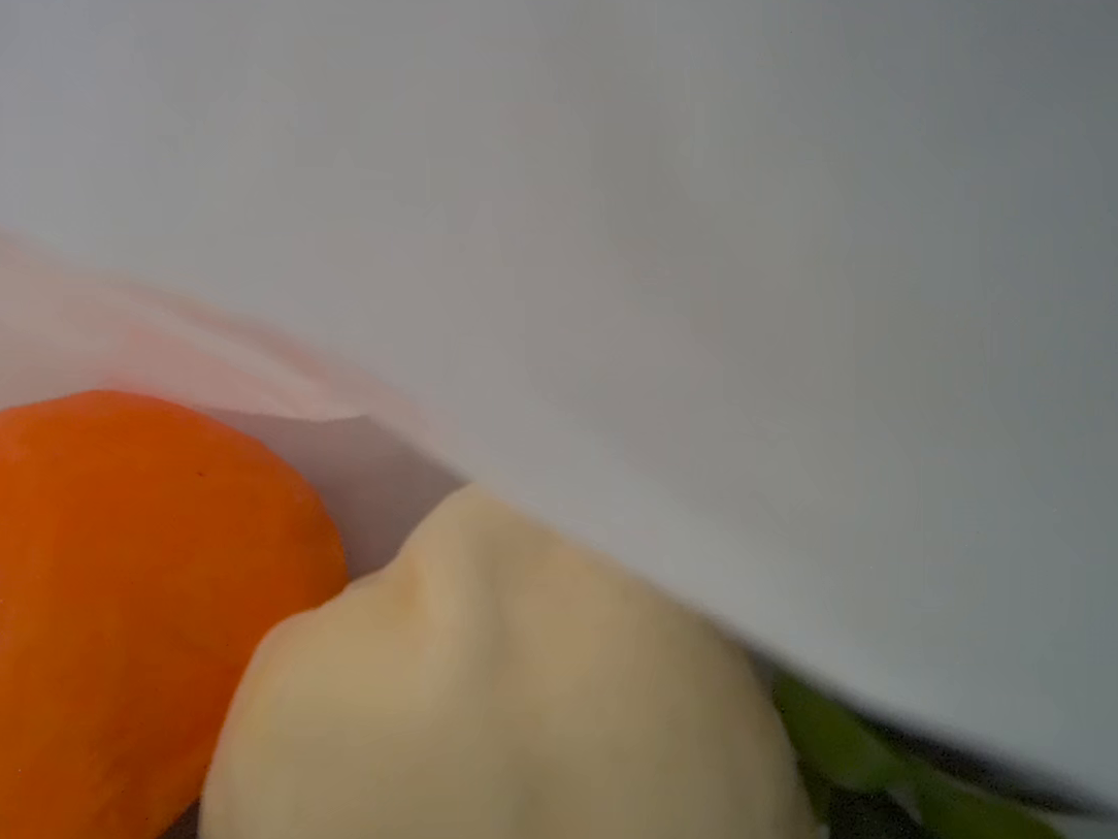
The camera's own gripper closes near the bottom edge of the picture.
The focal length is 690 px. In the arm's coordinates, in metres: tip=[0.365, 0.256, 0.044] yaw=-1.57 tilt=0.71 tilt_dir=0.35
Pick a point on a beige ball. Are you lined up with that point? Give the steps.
Beige ball: at (510, 771)
Going straight down, the gripper lands at: (535, 813)
Gap right in the image ~ 0.004 m
Gap up in the image ~ 0.010 m
Image right, in the arm's axes = (cos(yaw), sin(yaw)) = (cos(-1.57), sin(-1.57)) = (0.001, -1.000)
Image up, in the arm's axes = (-sin(yaw), cos(yaw)) = (1.000, 0.001)
Move = gap right * image right + gap up * image up = 0.004 * (0.001, -1.000) + 0.010 * (1.000, 0.001) = (0.010, -0.004) m
Goal = tip + move = (0.365, 0.256) + (0.010, -0.004) = (0.375, 0.252) m
Distance to move = sqrt(0.010**2 + (-0.004)**2) = 0.011 m
Lined up (within 0.02 m)? 0.011 < 0.02, so yes
